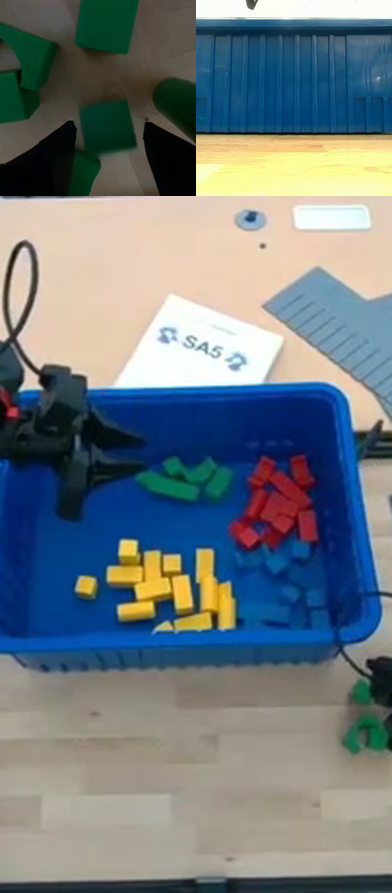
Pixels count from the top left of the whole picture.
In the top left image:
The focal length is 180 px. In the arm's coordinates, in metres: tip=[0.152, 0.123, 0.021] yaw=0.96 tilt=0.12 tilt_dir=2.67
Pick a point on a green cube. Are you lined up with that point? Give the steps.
Green cube: at (108, 126)
Going straight down, the gripper lands at: (111, 128)
Gap right in the picture ~ -0.003 m
Gap up in the picture ~ 0.002 m
Picture right, in the arm's axes = (cos(yaw), sin(yaw)) = (cos(0.96), sin(0.96)) = (0.574, 0.819)
Picture up, in the arm's axes = (-sin(yaw), cos(yaw)) = (-0.819, 0.574)
Move = gap right * picture right + gap up * picture up = -0.003 * (0.574, 0.819) + 0.002 * (-0.819, 0.574) = (-0.003, -0.001) m
New position = tip + move = (0.152, 0.123) + (-0.003, -0.001) = (0.149, 0.122) m
Distance to move = sqrt((-0.003)**2 + (-0.001)**2) = 0.003 m
Lined up (within 0.02 m)? 0.003 < 0.02, so yes
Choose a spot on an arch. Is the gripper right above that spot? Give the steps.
Arch: at (19, 44)
Going straight down, the gripper lands at: (111, 128)
Gap right in the picture ~ -0.051 m
Gap up in the picture ~ 0.048 m
Picture right, in the arm's axes = (cos(yaw), sin(yaw)) = (cos(0.96), sin(0.96)) = (0.574, 0.819)
Picture up, in the arm's axes = (-sin(yaw), cos(yaw)) = (-0.819, 0.574)
Move = gap right * picture right + gap up * picture up = -0.051 * (0.574, 0.819) + 0.048 * (-0.819, 0.574) = (-0.069, -0.014) m
New position = tip + move = (0.152, 0.123) + (-0.069, -0.014) = (0.083, 0.109) m
Distance to move = sqrt((-0.069)**2 + (-0.014)**2) = 0.070 m
Lined up (within 0.02 m)? 0.070 >= 0.02, so no
